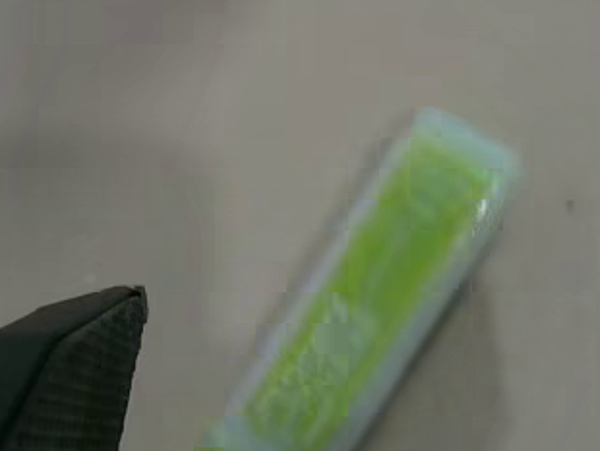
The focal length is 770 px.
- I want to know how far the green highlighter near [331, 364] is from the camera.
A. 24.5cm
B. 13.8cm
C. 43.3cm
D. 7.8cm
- B.
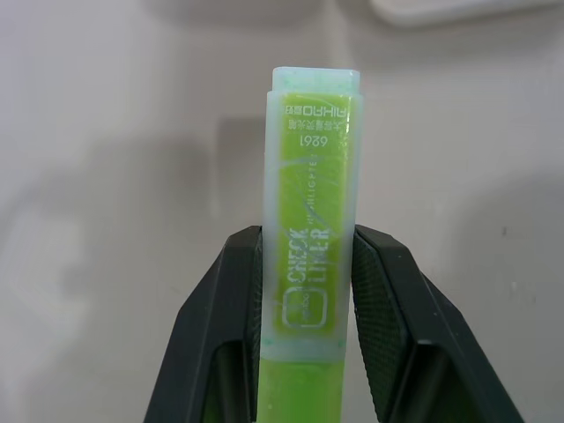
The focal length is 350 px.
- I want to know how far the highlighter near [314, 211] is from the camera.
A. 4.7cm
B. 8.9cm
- B.
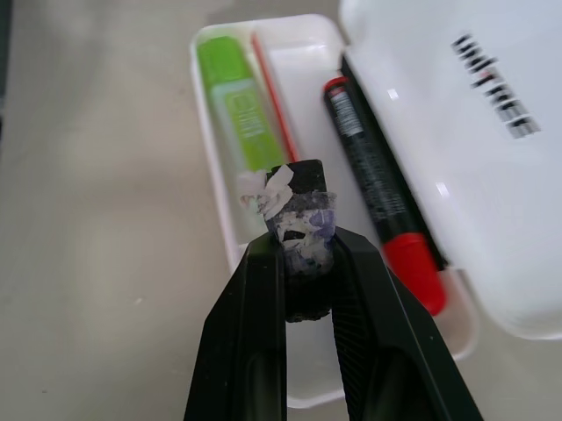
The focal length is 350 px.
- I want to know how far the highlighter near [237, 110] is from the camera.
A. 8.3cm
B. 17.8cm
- B.
